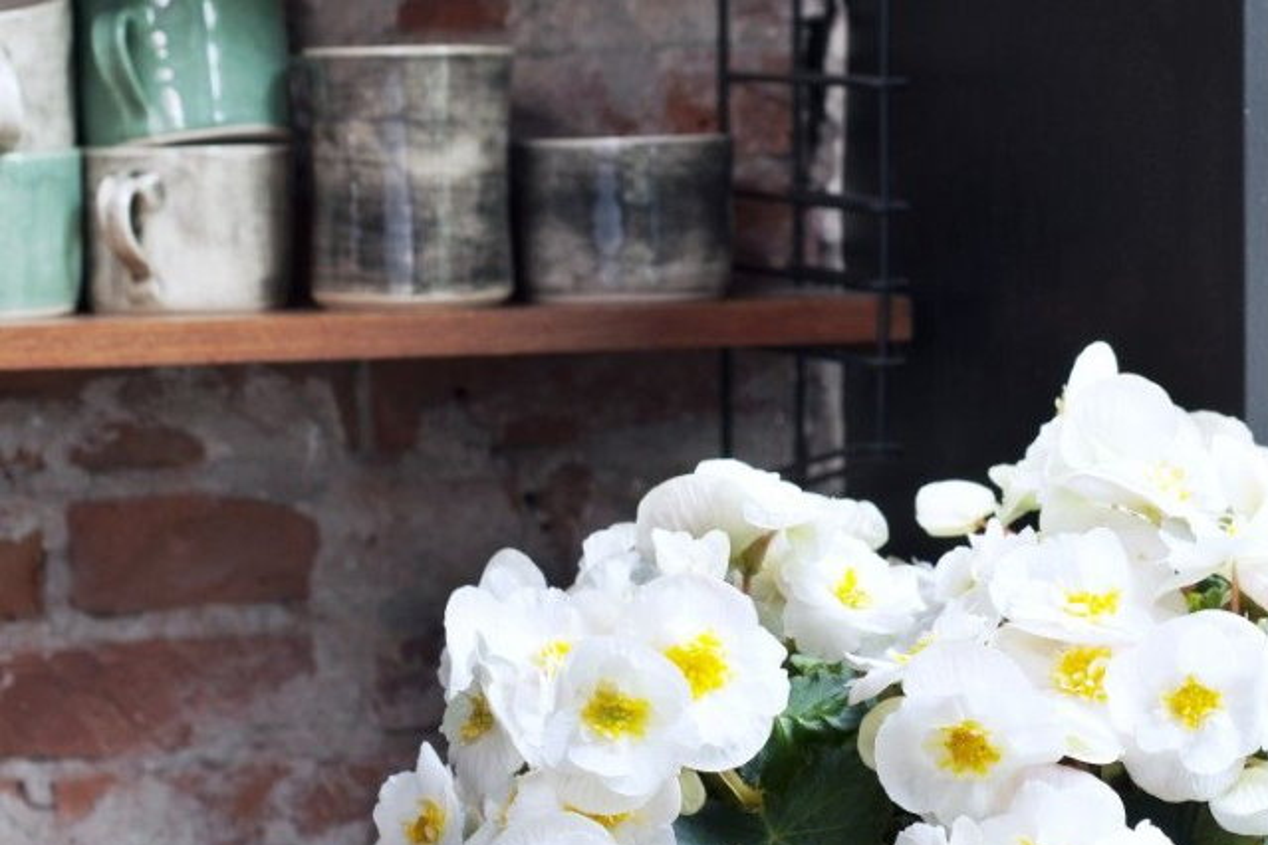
Weighing the grey ceramic cup at (409, 175) against pixel (798, 836) for camera distance, the nearer is pixel (798, 836).
For pixel (14, 302) versus pixel (862, 631), the deeper object is pixel (14, 302).
In this image, the depth of pixel (683, 415) is roughly 7.2 feet.
The Euclidean distance from pixel (14, 302) to the grey ceramic cup at (409, 175) measures 0.6 feet.
As the crow flies, pixel (798, 836) to pixel (683, 415) is 2.2 feet.
